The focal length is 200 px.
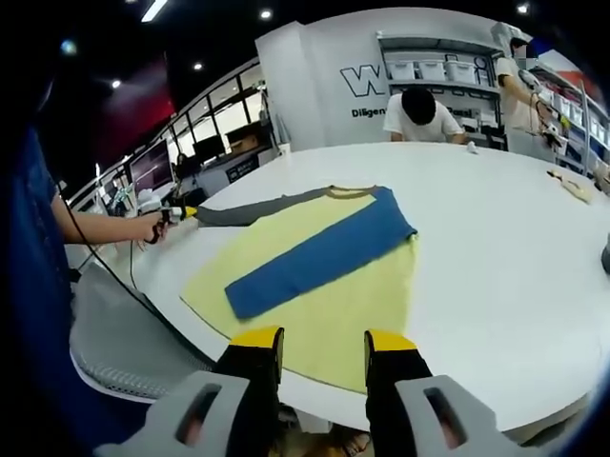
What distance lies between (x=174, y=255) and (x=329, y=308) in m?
0.46

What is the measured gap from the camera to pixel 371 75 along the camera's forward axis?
82.48 inches

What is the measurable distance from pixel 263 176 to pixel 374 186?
0.58 metres

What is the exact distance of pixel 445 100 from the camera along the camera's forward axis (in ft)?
5.49

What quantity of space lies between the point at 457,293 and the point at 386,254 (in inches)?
4.87

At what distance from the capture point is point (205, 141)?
268.4cm

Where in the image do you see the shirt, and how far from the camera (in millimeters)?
[315, 286], 269 millimeters

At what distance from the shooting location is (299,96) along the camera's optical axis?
2425 mm

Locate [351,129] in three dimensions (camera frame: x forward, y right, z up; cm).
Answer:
(266.0, 53.6, 157.4)

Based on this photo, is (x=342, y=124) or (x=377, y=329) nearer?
(x=377, y=329)

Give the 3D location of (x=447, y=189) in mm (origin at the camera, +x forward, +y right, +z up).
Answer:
(418, 333, 116)

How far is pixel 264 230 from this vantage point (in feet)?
1.43

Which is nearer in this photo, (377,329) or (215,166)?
(377,329)

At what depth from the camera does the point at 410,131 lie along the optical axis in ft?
3.60

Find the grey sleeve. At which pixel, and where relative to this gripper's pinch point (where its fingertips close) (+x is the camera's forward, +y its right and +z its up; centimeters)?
(253, 209), offset (43.6, -19.2, 13.1)

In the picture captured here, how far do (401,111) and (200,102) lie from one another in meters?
5.03

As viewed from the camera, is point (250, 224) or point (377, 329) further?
point (250, 224)

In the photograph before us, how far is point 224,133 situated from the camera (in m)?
4.00

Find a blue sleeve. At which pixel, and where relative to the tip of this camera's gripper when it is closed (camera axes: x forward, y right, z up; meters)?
(319, 257), offset (0.191, -0.004, 0.021)

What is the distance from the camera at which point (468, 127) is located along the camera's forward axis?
146.3 centimetres
